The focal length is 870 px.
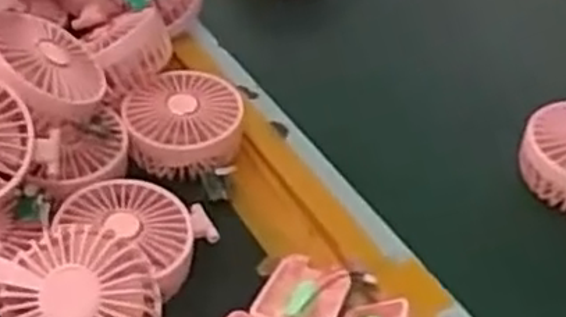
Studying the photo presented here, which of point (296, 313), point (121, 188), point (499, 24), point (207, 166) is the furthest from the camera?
point (499, 24)

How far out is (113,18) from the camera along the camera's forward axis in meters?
0.668

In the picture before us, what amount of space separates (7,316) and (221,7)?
50.2cm

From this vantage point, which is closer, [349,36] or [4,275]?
[4,275]

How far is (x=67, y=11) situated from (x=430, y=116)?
1.472ft

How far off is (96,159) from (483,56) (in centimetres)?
48.8

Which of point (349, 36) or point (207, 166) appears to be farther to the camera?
point (349, 36)

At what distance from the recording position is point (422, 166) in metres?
0.979

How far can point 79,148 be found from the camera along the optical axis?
59.0 cm

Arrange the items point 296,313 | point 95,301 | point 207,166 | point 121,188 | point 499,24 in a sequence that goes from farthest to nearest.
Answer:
point 499,24
point 207,166
point 121,188
point 296,313
point 95,301

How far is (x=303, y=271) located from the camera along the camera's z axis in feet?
1.859

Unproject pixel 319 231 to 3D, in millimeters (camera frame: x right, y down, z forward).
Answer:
(24, 50, 607)

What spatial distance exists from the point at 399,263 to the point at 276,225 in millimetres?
89

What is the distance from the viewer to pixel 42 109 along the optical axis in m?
0.548

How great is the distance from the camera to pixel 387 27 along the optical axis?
0.946 metres

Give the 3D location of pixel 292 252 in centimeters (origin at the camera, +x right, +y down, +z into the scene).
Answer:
(0.6, 6.3, 59.7)

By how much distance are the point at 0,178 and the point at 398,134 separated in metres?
0.559

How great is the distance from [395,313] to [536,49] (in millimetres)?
451

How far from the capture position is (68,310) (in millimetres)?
459

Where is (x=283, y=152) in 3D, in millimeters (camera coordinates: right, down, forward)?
(-1, -5, 649)

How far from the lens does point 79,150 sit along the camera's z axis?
59.1 cm

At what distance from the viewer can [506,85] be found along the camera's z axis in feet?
3.039

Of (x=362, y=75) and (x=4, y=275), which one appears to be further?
(x=362, y=75)
